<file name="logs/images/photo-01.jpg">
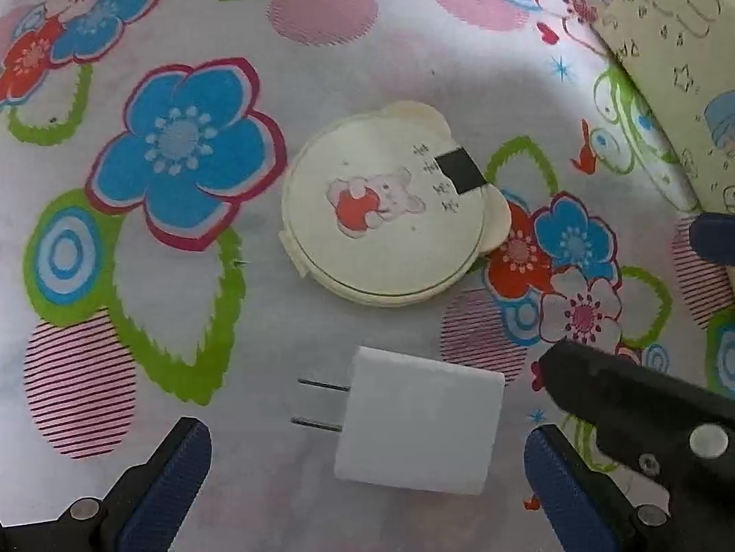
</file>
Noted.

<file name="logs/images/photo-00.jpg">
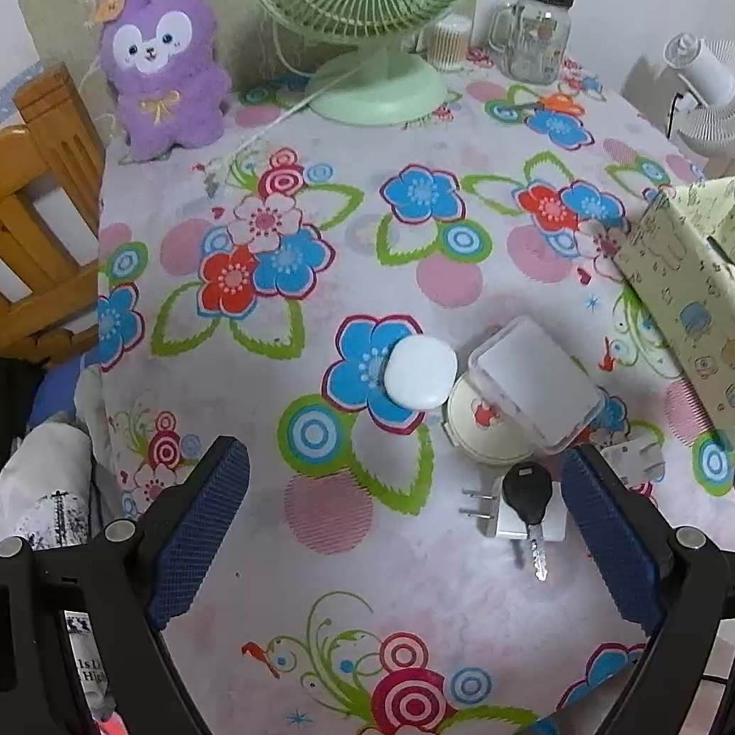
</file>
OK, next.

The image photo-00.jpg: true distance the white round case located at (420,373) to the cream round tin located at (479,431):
5.6cm
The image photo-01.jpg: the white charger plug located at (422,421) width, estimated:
3.8cm
